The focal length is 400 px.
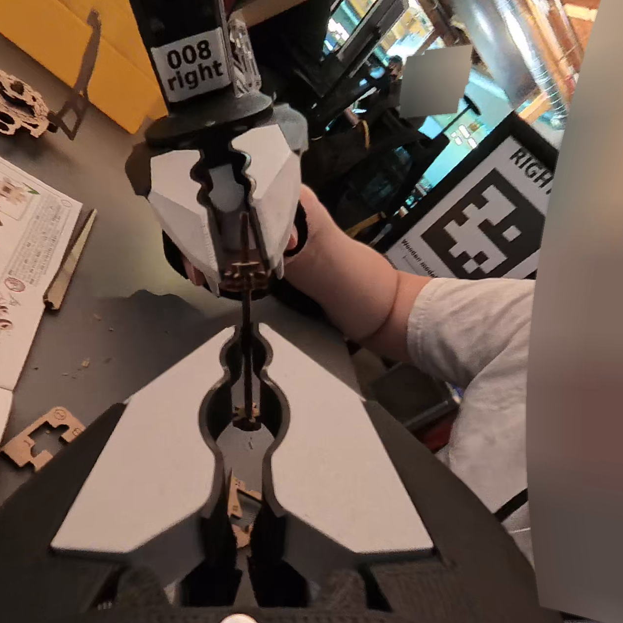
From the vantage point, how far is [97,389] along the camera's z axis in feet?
0.559

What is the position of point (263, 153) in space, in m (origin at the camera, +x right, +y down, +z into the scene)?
(-0.023, -0.068, 0.185)

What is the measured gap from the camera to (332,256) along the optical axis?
39.0 centimetres

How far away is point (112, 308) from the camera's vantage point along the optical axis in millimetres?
213

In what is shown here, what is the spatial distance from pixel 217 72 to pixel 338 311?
24.9 centimetres

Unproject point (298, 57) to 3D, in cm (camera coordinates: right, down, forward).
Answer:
(-7.6, -102.3, 179.7)

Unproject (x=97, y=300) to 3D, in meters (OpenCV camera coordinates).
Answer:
(-0.119, -0.006, 0.207)

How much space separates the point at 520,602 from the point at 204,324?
24.0 centimetres

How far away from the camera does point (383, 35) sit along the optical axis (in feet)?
5.957

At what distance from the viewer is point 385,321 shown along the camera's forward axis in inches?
18.26

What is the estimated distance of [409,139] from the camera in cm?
151.4

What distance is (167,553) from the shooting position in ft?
0.195

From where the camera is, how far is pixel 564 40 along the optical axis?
18.230 ft

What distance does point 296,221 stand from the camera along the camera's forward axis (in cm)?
21.8
